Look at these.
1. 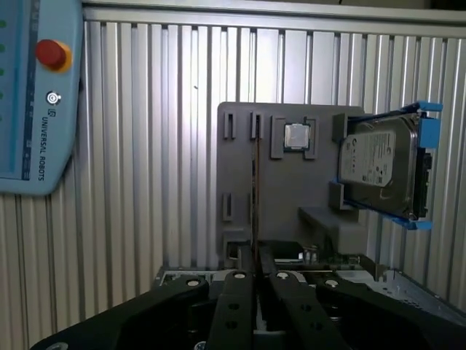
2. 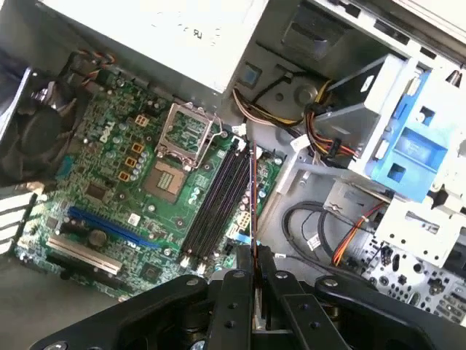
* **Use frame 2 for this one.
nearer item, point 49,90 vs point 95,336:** point 95,336
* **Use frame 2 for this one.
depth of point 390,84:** 7.9 in
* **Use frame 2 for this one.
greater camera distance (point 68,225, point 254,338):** point 68,225
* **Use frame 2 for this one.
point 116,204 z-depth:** 13.4 in
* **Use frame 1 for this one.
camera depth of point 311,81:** 15.7 in
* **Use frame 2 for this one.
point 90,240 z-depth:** 13.2 in
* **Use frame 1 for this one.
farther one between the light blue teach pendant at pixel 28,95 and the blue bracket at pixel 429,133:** the light blue teach pendant
